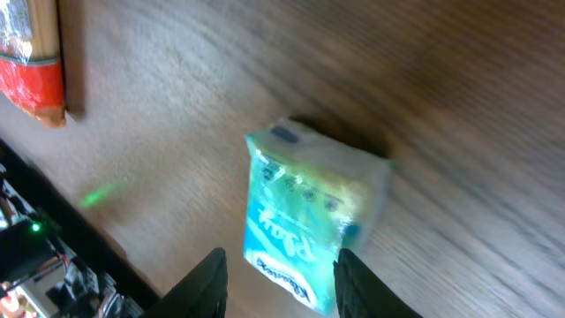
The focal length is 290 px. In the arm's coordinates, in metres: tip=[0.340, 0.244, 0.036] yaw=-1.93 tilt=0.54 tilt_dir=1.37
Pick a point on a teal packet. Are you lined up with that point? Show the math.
Teal packet: at (319, 180)
Spot straight below the gripper: (292, 245)
Gap right in the picture ≈ 0.006 m
Gap up in the picture ≈ 0.027 m
Picture right, in the arm's axes = (cos(yaw), sin(yaw)) = (cos(-1.93), sin(-1.93)) = (-0.352, -0.936)
Picture up, in the arm's axes = (-sin(yaw), cos(yaw)) = (0.936, -0.352)
Move = gap right × picture right + gap up × picture up = 0.006 × (-0.352, -0.936) + 0.027 × (0.936, -0.352) = (0.023, -0.015) m
New position = tip + move = (0.340, 0.244) + (0.023, -0.015) = (0.363, 0.229) m
Length of the move = √(0.023² + (-0.015)²) = 0.027 m
Lined up (within 0.02 m)? 0.027 ≥ 0.02, so no
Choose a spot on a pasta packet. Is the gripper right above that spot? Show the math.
Pasta packet: at (30, 56)
Spot straight below the gripper: (292, 245)
Gap right in the picture ≈ -0.200 m
Gap up in the picture ≈ 0.044 m
Picture right, in the arm's axes = (cos(yaw), sin(yaw)) = (cos(-1.93), sin(-1.93)) = (-0.352, -0.936)
Picture up, in the arm's axes = (-sin(yaw), cos(yaw)) = (0.936, -0.352)
Move = gap right × picture right + gap up × picture up = -0.200 × (-0.352, -0.936) + 0.044 × (0.936, -0.352) = (0.112, 0.172) m
New position = tip + move = (0.340, 0.244) + (0.112, 0.172) = (0.452, 0.416) m
Length of the move = √(0.112² + 0.172²) = 0.205 m
Lined up (within 0.02 m)? 0.205 ≥ 0.02, so no
